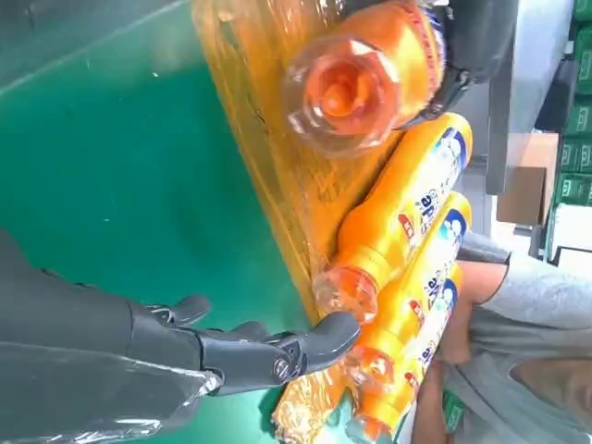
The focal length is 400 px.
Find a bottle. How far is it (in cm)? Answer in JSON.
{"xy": [384, 228], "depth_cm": 41.5}
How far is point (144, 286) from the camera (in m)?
0.259
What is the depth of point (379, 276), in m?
0.399
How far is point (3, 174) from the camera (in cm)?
18.4
